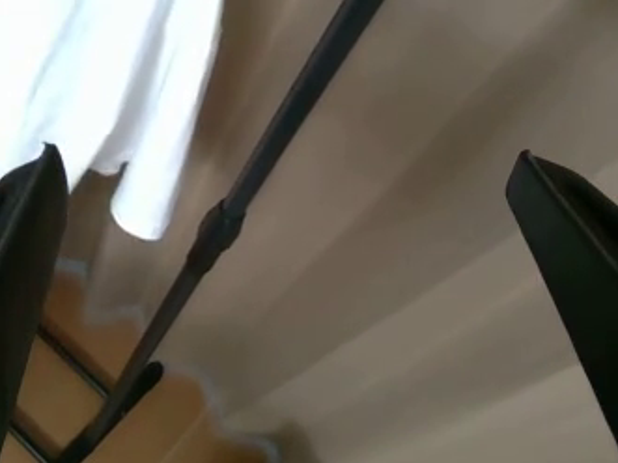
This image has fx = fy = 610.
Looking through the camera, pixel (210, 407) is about 123.6 cm away.
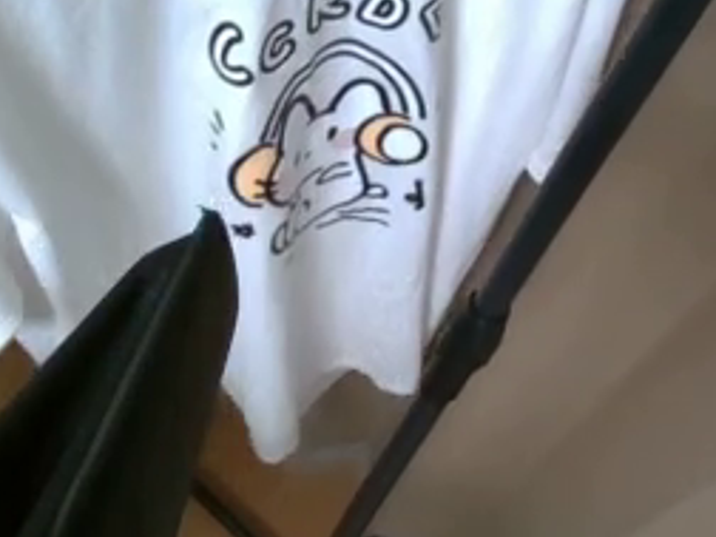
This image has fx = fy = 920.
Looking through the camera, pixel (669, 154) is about 57.0 cm away.
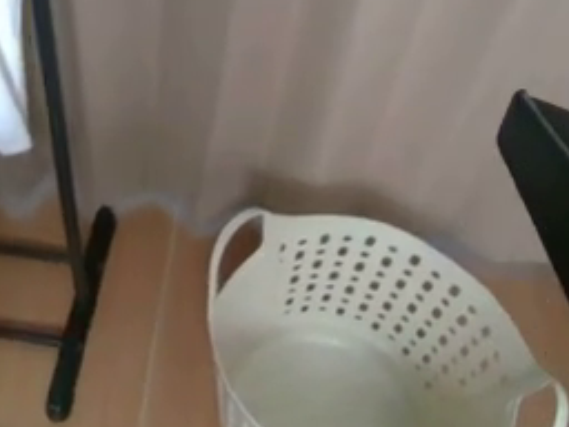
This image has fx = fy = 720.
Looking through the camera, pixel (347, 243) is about 115.2 cm away.
